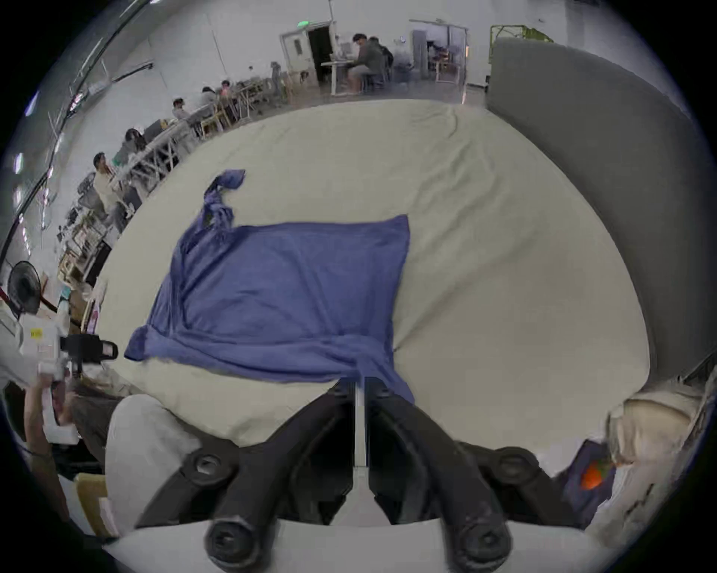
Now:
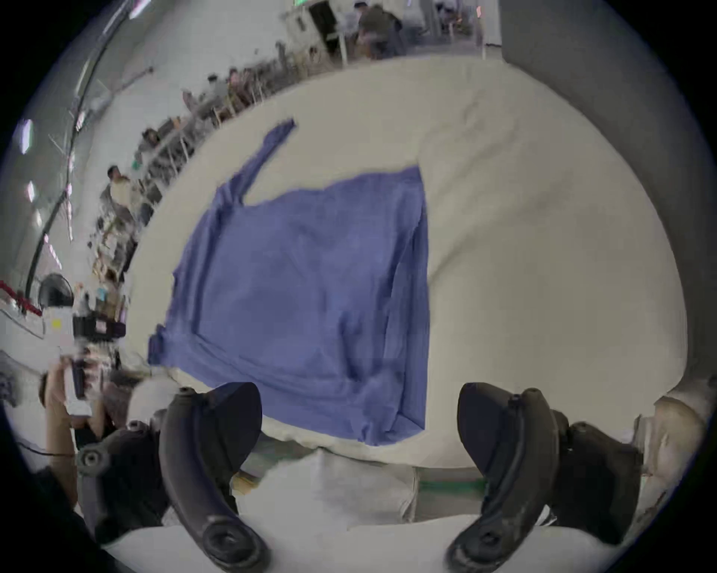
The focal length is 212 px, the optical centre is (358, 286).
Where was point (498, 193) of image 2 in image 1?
[480, 245]
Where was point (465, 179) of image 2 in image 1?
[452, 231]
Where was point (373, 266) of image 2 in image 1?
[375, 309]
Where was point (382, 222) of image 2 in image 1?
[381, 267]
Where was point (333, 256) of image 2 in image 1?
[334, 297]
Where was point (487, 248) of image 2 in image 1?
[472, 294]
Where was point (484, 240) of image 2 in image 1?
[470, 287]
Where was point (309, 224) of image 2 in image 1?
[306, 262]
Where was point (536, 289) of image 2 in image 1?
[512, 328]
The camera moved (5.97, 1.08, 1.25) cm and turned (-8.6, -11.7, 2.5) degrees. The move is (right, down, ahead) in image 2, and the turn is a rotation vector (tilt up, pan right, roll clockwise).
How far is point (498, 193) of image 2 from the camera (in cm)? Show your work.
Same point in image 1: (480, 245)
Lens distortion: too large to triangulate
Depth by eye ≈ 24.1 cm
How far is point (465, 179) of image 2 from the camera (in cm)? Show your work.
Same point in image 1: (452, 231)
Lens distortion: too large to triangulate
Depth by eye ≈ 26.4 cm
